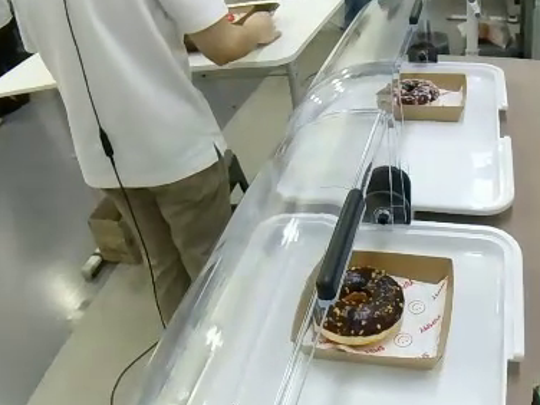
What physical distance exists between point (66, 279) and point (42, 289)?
123 millimetres

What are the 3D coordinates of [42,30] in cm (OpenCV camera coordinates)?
(-42.7, -32.2, 87.3)

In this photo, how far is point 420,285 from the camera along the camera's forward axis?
0.524 m

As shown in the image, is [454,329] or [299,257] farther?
[454,329]

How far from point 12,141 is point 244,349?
3.713 metres

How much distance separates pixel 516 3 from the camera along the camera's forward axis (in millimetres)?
3610

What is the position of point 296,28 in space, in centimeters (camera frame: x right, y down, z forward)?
(6.2, -47.7, 137.0)

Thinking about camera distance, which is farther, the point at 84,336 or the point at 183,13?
the point at 84,336

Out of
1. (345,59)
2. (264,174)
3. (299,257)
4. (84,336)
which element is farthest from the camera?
(84,336)

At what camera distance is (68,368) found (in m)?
1.719

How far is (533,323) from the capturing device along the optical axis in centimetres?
46.1

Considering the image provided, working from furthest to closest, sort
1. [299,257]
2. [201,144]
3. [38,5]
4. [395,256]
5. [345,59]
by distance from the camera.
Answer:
1. [201,144]
2. [38,5]
3. [345,59]
4. [395,256]
5. [299,257]

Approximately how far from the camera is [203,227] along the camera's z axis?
113.8 cm

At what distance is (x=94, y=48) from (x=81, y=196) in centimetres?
194.3

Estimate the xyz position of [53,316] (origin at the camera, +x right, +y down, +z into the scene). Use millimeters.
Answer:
(-885, 436, 1955)

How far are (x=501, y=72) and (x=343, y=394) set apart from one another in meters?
0.686

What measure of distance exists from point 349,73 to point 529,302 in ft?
1.050

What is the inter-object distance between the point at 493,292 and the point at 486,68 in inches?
21.70

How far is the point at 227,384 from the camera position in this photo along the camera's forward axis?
0.292 metres

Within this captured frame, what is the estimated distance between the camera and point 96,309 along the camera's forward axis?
6.398 feet

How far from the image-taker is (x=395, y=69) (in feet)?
1.802

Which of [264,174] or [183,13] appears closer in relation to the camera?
[264,174]

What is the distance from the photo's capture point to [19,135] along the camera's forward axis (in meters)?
3.530
